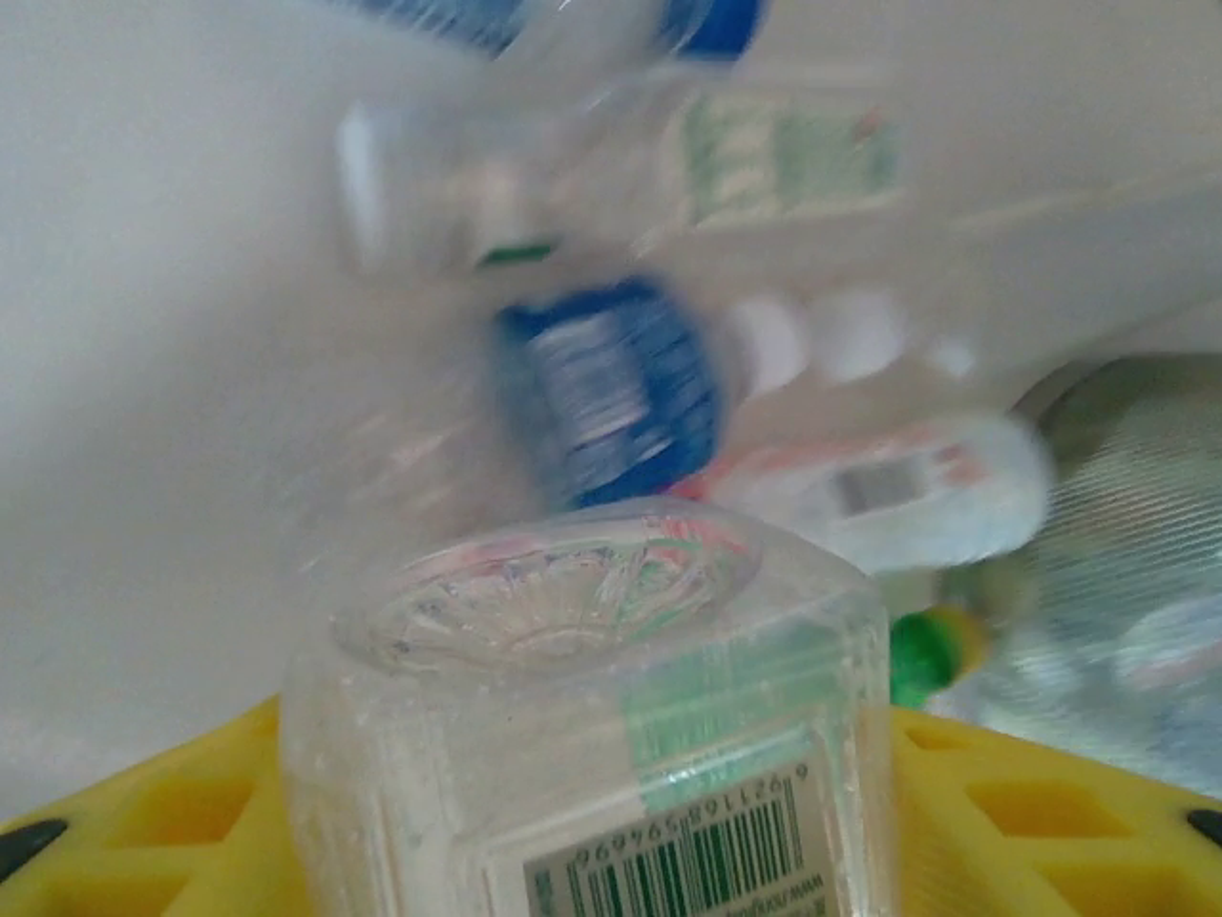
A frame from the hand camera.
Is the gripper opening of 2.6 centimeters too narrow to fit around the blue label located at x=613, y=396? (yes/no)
Yes.
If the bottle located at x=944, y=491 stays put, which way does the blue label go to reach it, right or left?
Right.
